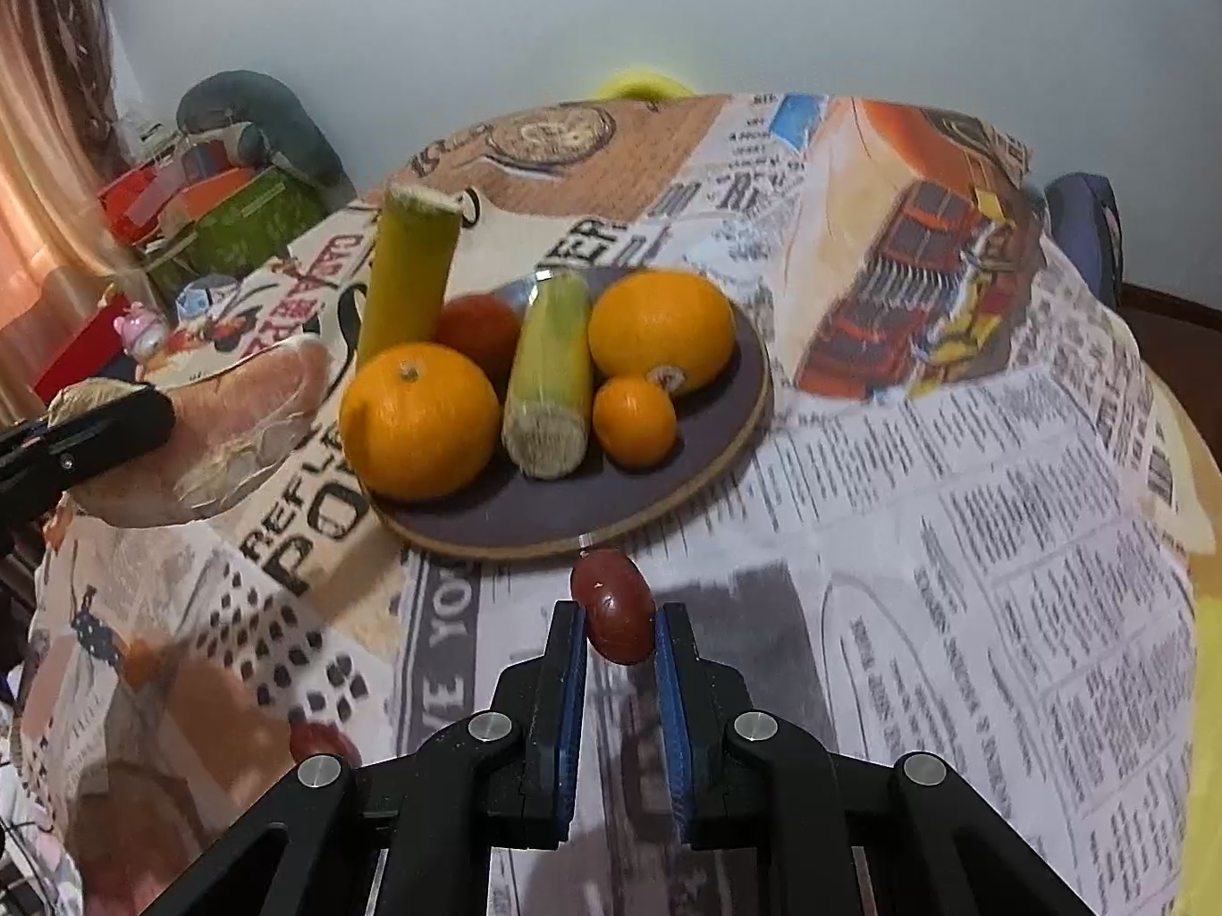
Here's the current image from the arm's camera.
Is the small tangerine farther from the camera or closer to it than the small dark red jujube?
Farther.
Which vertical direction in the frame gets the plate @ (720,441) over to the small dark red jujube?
Down.
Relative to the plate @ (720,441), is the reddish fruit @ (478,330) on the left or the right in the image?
Left.
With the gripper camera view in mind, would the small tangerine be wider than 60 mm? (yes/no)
No.
